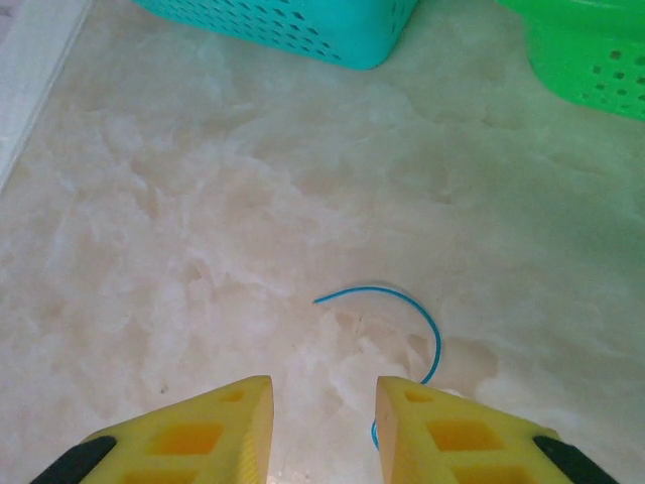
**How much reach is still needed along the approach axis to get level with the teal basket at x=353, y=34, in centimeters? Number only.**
13.5

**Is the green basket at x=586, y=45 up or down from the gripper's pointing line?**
up

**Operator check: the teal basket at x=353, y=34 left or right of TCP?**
right

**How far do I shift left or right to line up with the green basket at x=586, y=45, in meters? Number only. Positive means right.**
+0.086

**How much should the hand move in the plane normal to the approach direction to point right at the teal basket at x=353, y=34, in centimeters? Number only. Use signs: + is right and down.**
+1.4, -8.1

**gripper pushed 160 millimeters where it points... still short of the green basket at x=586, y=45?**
no

